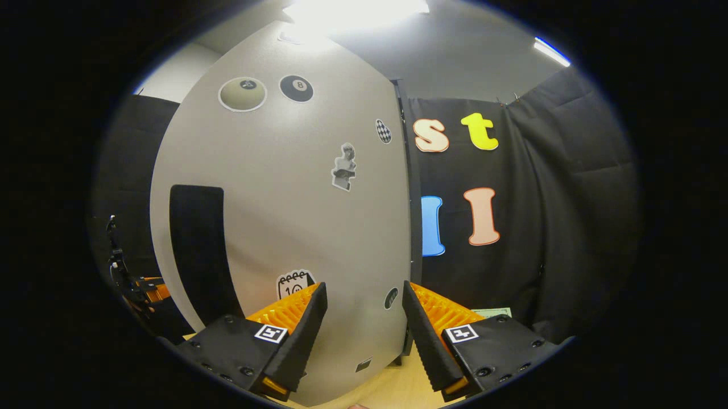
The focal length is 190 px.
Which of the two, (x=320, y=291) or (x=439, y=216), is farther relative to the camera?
(x=439, y=216)

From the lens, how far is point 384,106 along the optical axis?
0.28 m

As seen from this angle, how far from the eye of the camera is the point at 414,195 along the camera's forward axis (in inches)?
12.12

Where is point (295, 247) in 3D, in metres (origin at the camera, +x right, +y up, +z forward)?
(-0.058, -0.037, 0.141)

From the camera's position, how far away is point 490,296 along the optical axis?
0.60 m

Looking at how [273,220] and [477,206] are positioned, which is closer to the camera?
[273,220]

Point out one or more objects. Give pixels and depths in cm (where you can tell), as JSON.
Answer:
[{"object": "dark vertical handle strip", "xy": [199, 250]}, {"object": "door", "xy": [296, 216], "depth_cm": 14.5}]

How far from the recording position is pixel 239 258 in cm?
10.2

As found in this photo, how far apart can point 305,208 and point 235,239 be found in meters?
0.07

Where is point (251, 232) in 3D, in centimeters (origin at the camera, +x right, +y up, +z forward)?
(-8.3, -1.9, 11.3)

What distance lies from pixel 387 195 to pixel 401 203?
1.75 inches

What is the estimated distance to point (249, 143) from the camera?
0.11 metres

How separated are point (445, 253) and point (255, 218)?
2.468 feet

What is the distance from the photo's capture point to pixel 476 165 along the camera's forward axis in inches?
27.48

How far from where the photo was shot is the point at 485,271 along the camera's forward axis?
2.060ft

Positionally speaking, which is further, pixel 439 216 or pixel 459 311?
pixel 439 216

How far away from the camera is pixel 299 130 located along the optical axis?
0.15 metres

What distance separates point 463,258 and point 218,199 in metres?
0.82
